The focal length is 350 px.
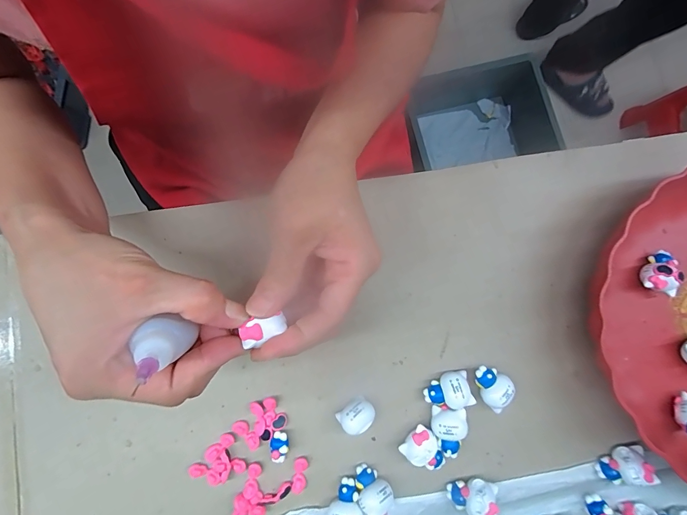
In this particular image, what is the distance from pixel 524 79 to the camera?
3.081 feet

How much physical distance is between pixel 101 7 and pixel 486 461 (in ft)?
1.239

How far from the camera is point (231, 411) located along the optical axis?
0.275m

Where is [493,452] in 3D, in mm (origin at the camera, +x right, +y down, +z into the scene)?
(117, 153, 278)

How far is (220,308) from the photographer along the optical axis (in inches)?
7.34

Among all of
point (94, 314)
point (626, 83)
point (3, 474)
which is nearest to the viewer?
point (94, 314)

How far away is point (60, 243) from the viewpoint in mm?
174

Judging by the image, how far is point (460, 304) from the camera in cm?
28.7

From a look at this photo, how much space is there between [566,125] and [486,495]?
1122 millimetres

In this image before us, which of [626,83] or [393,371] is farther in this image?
[626,83]

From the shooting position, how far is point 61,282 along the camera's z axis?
168 mm

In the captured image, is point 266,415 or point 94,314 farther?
point 266,415

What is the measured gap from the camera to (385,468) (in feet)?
0.908

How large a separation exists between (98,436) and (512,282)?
34.4 centimetres

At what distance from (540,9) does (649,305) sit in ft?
3.511

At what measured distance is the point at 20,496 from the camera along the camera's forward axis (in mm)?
272

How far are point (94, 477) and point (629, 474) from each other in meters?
0.396

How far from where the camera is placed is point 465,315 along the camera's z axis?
288 mm

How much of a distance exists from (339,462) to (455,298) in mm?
156

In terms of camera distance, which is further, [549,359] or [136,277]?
[549,359]

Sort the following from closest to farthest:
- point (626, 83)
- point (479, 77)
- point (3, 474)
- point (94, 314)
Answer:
point (94, 314), point (3, 474), point (479, 77), point (626, 83)

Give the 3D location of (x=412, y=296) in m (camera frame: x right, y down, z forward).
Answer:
(0.056, 0.031, 0.286)

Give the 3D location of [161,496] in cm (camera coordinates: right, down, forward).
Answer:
(-13.5, 17.8, 27.2)
